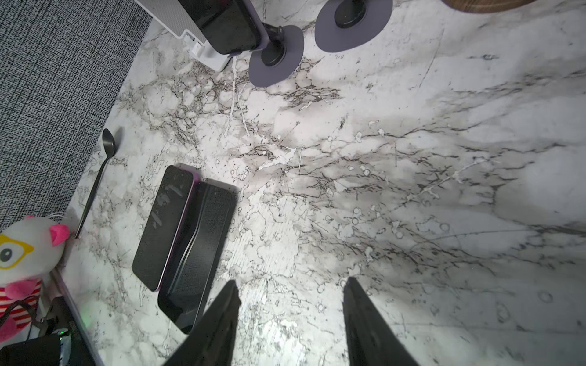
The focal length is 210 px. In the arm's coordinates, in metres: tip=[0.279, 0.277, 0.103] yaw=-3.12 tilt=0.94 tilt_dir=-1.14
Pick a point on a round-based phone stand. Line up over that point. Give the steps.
Round-based phone stand: pixel (351, 22)
Going straight down, the gripper lands at: (334, 277)
Gap right in the picture ≈ 0.043 m
Gap up in the picture ≈ 0.233 m
Picture right, in the arm's axes = (cos(yaw), sin(yaw)) = (cos(-3.12), sin(-3.12)) = (-1.000, -0.022)
Picture up, in the arm's axes = (-sin(yaw), cos(yaw)) = (0.022, -1.000)
Move = gap right × picture right + gap up × picture up = 0.043 × (-1.000, -0.022) + 0.233 × (0.022, -1.000) = (-0.038, -0.234) m
Target = tip + move = (0.279, 0.277) + (-0.038, -0.234) = (0.241, 0.043) m
Length of the move = √((-0.038)² + (-0.234)²) = 0.237 m
Lined up already (within 0.02 m)? 0.237 ≥ 0.02, so no
